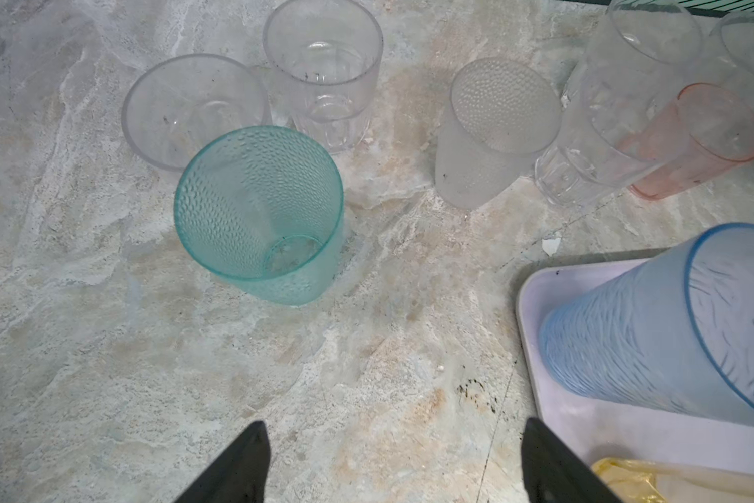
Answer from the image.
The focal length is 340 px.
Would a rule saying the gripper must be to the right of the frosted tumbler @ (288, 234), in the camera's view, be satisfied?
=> yes
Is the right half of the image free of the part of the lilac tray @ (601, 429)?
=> no
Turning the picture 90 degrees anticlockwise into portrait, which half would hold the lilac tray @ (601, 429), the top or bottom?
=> top
